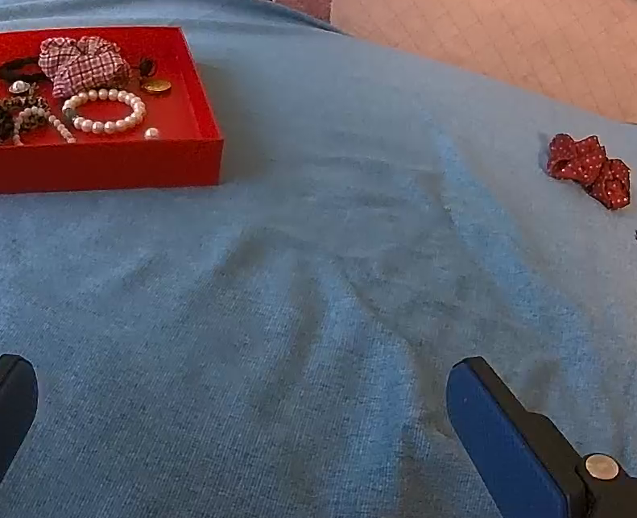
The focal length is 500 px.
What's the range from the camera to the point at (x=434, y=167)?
39 centimetres
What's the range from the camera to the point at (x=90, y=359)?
20 centimetres
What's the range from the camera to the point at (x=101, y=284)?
24 centimetres
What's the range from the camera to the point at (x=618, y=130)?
57 centimetres
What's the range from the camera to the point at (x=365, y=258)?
30 centimetres
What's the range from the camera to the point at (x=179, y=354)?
22 centimetres
